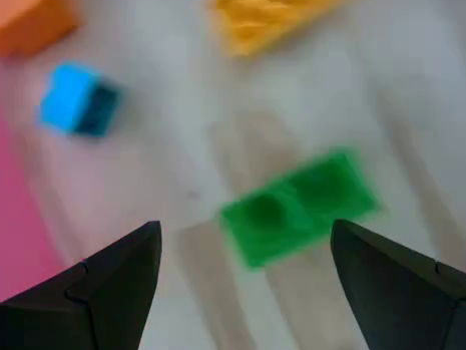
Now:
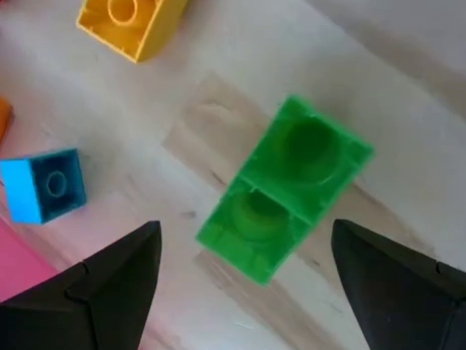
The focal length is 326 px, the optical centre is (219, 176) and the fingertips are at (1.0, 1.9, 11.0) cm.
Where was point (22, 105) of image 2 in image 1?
[96, 28]
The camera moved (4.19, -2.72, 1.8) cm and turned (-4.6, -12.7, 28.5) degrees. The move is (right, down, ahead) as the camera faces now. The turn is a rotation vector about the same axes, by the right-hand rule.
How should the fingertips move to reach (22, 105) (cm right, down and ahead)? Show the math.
Match in image 1: (96, 28)
Lens distortion: small
Corrected for the turn = (96, 28) rotated by (4.6, 12.7, -28.5) degrees = (110, 66)
Parallax in x = 110 - 22 = 88 px
Pixels from centre = 110 - 219 = -109 px
Depth = (focal length × move right - pixels from centre × move ahead) / parallax = (326 × 4.19 - (-109) × 1.8) / 88 = (1365.94 - (-196.2)) / 88 = 1562.14 / 88 = 17.8 cm
Right of the camera = (x - centre x) × depth / focal length = (22 - 219) × 17.8 / 326 = -10.8 cm
Down from the camera = (y - centre y) × depth / focal length = (105 - 176) × 17.8 / 326 = -3.9 cm
From the fingertips = (right, down, depth) - fingertips = (-10.8, -3.9, 17.8) - (1.0, 1.9, 11.0) = (-11.8, -5.8, 6.8) cm
Would the fingertips close on that exact spot? no
